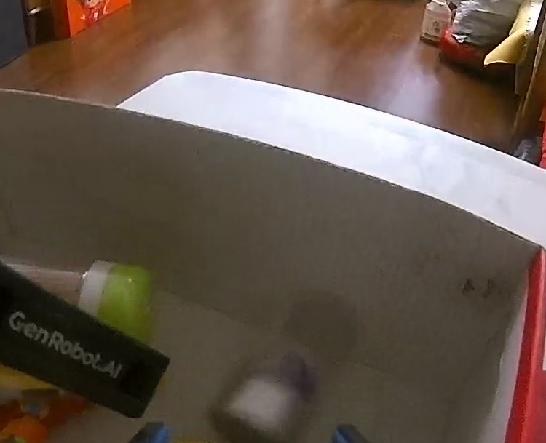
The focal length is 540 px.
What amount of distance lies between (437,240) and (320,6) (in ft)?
8.958

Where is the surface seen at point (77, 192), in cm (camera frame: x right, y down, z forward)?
(-9.9, -1.7, 26.5)

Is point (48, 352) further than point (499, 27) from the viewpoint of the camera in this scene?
No

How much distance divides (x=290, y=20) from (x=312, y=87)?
666 millimetres

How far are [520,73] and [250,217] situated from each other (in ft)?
6.136

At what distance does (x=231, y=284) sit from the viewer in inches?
10.33

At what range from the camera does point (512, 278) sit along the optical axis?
19.4cm

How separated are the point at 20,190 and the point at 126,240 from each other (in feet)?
0.234

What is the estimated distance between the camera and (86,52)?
2.152m

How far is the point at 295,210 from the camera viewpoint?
223 mm

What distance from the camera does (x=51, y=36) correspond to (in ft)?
7.412

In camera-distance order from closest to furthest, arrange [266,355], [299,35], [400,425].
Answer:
[400,425]
[266,355]
[299,35]

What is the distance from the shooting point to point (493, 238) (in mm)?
191

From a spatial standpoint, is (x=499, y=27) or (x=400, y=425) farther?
(x=499, y=27)

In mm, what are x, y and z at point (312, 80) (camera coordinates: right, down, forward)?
(152, -545, 2041)

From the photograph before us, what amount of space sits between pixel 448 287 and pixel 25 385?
184 mm

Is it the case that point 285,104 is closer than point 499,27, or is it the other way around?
point 285,104

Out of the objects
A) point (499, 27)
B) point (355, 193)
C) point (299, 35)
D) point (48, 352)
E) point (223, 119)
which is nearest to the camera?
point (48, 352)

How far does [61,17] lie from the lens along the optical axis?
2193 mm

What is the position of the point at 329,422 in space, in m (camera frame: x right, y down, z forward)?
(0.026, 0.092, 0.236)

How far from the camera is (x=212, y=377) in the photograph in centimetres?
25.1

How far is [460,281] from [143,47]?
7.297 ft

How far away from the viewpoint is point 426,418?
24.1 centimetres
